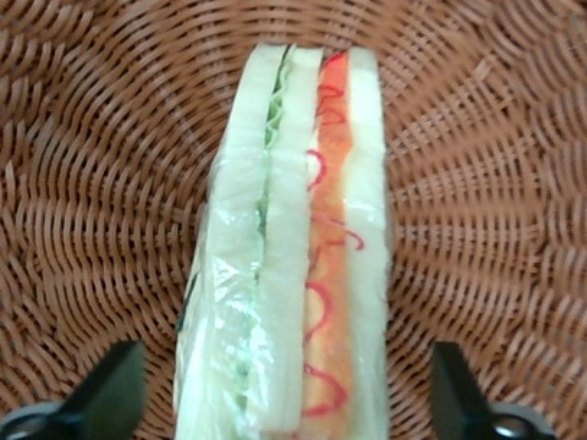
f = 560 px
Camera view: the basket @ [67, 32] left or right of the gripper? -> Left.
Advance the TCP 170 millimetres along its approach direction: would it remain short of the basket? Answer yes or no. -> No.
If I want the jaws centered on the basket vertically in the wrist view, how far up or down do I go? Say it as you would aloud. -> Up: ninety-nine millimetres.
